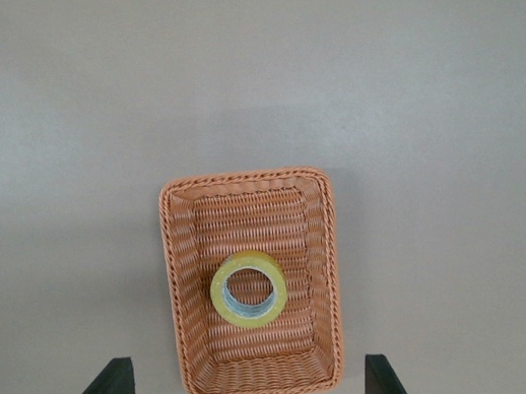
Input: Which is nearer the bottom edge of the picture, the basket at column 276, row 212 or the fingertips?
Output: The fingertips are nearer the bottom of the picture than the basket at column 276, row 212.
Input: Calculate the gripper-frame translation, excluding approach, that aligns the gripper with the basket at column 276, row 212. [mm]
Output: The lateral and vertical move bringing the gripper in line with the basket at column 276, row 212 is 17 mm right and 19 mm up.
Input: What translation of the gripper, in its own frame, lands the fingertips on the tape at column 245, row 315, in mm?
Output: In the end effector's own frame, reaching the tape at column 245, row 315 takes a move of 31 mm left, 135 mm down and 421 mm forward.
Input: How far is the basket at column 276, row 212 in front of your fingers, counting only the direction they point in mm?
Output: Projected onto the approach axis, the distance from the fingertips to the basket at column 276, row 212 comes to 448 mm.
